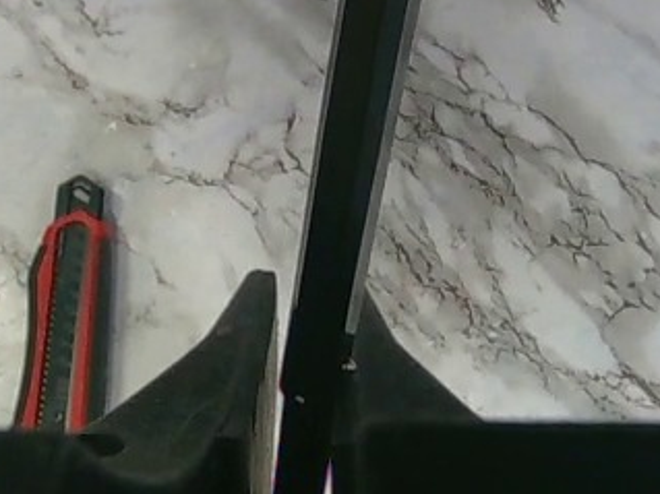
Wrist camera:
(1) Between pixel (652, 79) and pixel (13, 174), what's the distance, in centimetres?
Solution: Straight line: 29.8 centimetres.
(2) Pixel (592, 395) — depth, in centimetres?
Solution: Around 35.1 centimetres.
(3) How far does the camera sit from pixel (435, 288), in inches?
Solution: Pixel (435, 288) sits about 14.1 inches away.
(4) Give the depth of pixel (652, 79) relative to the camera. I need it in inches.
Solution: About 14.8 inches from the camera.
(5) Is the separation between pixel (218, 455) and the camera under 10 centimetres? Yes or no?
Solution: Yes
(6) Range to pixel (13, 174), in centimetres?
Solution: That's 36.2 centimetres.
